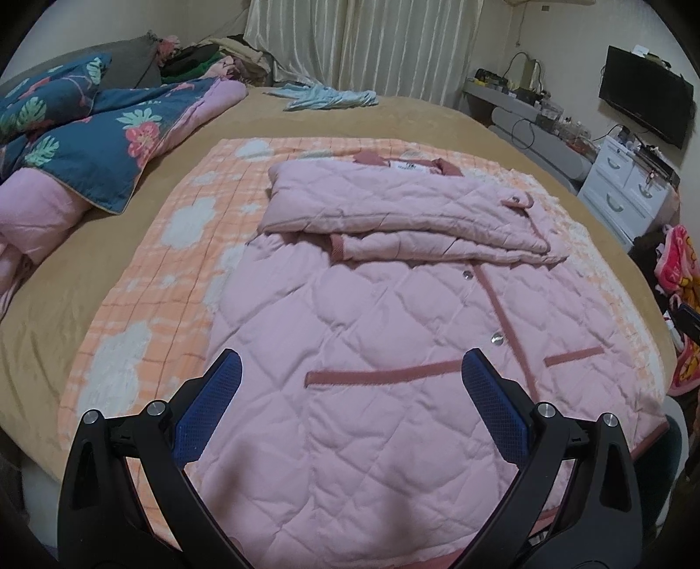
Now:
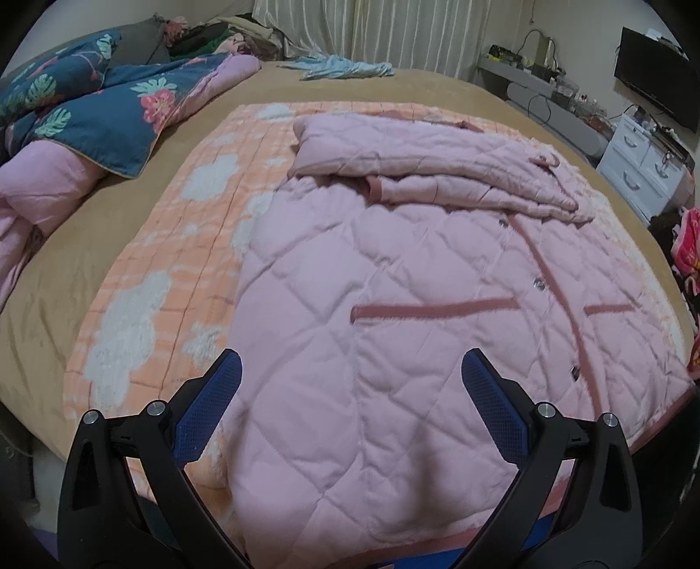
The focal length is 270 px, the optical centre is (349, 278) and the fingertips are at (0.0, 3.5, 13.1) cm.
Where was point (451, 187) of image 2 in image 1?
[414, 243]
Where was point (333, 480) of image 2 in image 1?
[289, 517]
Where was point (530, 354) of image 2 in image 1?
[473, 416]
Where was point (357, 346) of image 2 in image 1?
[309, 409]
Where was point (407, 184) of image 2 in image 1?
[369, 243]
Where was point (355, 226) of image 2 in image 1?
[315, 289]
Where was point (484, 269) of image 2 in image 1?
[438, 330]
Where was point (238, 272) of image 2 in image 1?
[209, 331]
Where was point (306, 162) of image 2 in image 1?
[274, 220]
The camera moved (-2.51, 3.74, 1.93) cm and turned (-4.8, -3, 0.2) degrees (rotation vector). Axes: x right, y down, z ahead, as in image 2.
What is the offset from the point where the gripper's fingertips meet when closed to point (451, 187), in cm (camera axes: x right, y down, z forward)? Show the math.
Match in image 1: (414, 243)
Lens distortion: too large to triangulate
Depth by eye ≈ 28.3 cm
Right of the camera ≈ 11.7 cm
Down from the camera ≈ -10.5 cm
Offset = (right, down, depth) - fingertips = (11.7, -10.5, 28.3) - (0.0, 3.5, 13.1) = (11.7, -14.0, 15.2) cm
If I closed now, would that point be between the fingertips? no
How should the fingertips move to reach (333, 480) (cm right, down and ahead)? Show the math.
Match in image 1: (289, 517)
Lens distortion: too large to triangulate
Depth by eye ≈ 12.4 cm
Right of the camera ≈ -0.9 cm
Down from the camera ≈ 11.6 cm
Offset = (right, down, depth) - fingertips = (-0.9, 11.6, 12.4) - (0.0, 3.5, 13.1) = (-0.9, 8.1, -0.7) cm
If I closed now, would that point be between the fingertips? no
